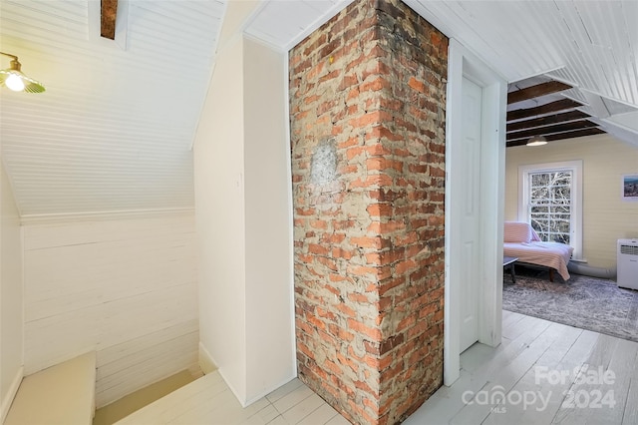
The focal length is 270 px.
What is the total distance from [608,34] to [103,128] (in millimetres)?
3490

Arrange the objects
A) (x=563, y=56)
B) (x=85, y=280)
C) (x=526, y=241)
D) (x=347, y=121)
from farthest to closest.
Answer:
(x=526, y=241) → (x=85, y=280) → (x=563, y=56) → (x=347, y=121)

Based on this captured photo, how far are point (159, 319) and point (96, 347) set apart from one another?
1.82ft

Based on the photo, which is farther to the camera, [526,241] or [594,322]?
[526,241]

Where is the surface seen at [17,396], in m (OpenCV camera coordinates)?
(-2.28, 1.39, 2.02)

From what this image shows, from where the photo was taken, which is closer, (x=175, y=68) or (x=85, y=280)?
(x=175, y=68)

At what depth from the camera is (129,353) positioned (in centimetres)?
275

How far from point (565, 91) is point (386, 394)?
3471 mm

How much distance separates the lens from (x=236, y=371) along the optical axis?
1.95 metres

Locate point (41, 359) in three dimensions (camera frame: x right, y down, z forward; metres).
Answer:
(-2.43, 1.28, 2.33)

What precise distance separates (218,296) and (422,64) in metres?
2.29

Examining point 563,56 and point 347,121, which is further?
point 563,56

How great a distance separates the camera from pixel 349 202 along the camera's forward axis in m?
1.60

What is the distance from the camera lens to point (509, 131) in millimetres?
4613

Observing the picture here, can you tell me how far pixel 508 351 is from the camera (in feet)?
7.64

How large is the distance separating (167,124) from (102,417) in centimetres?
281

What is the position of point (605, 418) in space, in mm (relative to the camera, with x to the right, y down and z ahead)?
(1750, 1257, 1630)

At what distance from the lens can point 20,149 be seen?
77.1 inches

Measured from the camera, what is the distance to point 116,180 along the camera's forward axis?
247 cm

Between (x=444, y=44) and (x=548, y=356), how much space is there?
2.63 metres

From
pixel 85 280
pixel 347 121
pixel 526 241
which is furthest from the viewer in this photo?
pixel 526 241

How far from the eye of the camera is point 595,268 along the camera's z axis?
15.8 feet

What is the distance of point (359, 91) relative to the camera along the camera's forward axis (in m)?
1.50
